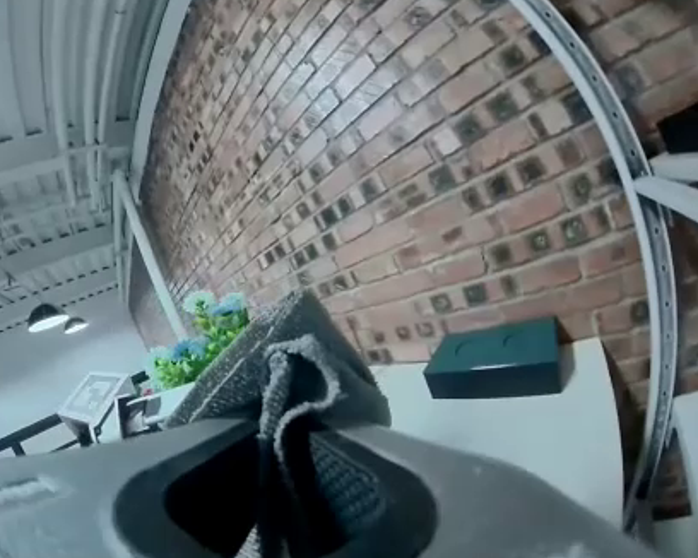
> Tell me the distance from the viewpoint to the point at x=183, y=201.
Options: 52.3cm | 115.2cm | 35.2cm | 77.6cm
115.2cm
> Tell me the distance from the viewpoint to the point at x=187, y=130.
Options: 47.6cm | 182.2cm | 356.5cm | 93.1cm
93.1cm
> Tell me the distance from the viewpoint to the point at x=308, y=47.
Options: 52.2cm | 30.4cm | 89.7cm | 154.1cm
52.2cm
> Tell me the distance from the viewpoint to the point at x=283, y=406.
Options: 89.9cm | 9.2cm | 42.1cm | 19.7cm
9.2cm
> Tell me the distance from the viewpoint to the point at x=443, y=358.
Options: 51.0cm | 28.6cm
51.0cm
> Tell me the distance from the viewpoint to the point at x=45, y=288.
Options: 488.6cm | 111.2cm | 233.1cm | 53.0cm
233.1cm
